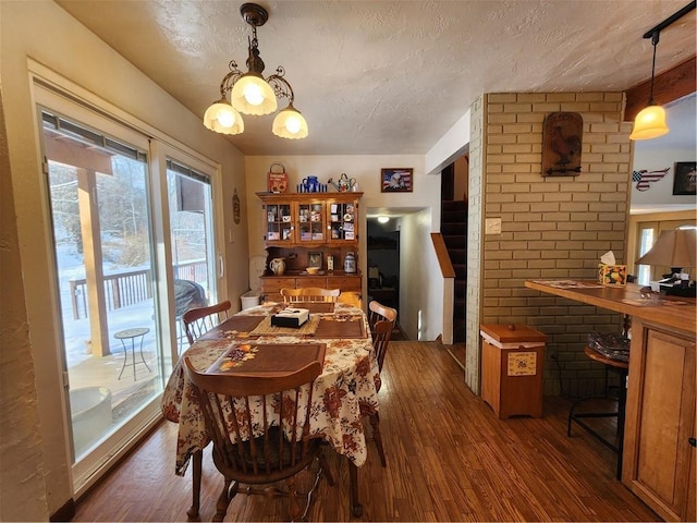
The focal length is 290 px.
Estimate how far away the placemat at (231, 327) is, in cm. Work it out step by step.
Edge pixels: (204, 333), (262, 320)
Physical size ≈ 36.0 cm
Size in the image = √((262 − 204)² + (333 − 320)²) = 59 px
Depth = focal length × physical size ÷ size in the image = 290 × 36.0 ÷ 59 = 176.9 cm
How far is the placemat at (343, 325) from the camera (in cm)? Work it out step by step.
Edge pixels: (314, 331), (366, 331)
Physical size ≈ 31.6 cm
Size in the image = 366 − 314 = 52 px
Depth = focal length × physical size ÷ size in the image = 290 × 31.6 ÷ 52 = 176.2 cm
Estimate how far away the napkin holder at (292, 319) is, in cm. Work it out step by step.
Edge pixels: (271, 316), (309, 318)
Physical size ≈ 23.4 cm
Size in the image = √((309 − 271)² + (318 − 316)²) = 38 px
Depth = focal length × physical size ÷ size in the image = 290 × 23.4 ÷ 38 = 178.6 cm
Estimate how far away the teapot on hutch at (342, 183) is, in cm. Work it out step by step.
Edge pixels: (327, 183), (356, 182)
Physical size ≈ 38.7 cm
Size in the image = √((356 − 327)² + (183 − 182)²) = 29 px
Depth = focal length × physical size ÷ size in the image = 290 × 38.7 ÷ 29 = 387.0 cm
